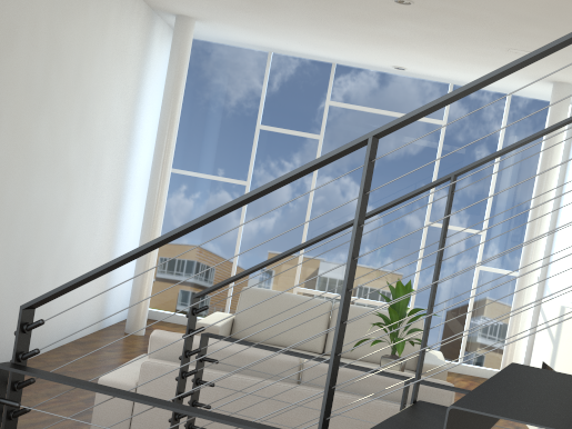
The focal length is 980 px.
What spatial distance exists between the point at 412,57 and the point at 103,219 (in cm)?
255

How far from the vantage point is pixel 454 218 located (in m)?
8.34

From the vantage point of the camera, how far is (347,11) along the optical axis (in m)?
6.19

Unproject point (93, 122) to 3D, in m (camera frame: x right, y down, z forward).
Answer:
(-1.22, -0.58, 6.45)

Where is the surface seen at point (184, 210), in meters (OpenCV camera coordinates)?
(-0.86, -0.03, 8.52)

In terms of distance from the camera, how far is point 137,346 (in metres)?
6.99

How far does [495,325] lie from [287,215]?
79.6 inches

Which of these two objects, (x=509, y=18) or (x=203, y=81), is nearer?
(x=509, y=18)

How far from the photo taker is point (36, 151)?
5475mm

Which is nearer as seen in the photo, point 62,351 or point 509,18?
point 509,18

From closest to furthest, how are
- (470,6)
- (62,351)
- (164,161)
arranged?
(470,6) < (62,351) < (164,161)

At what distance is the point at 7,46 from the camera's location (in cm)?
485

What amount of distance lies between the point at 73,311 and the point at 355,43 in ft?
9.08

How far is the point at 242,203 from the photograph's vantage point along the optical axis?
210 centimetres

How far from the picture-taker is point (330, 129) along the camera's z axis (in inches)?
332

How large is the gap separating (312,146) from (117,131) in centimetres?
198

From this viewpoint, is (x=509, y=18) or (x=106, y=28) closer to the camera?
(x=509, y=18)

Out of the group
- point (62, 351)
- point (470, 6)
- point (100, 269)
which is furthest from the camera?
point (62, 351)

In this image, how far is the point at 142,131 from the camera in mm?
7764

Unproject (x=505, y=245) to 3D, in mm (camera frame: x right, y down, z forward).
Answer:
(1877, 259, 8303)

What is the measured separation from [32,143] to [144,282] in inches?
89.4

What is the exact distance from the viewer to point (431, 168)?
8353 millimetres

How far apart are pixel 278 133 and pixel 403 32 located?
2.18 m
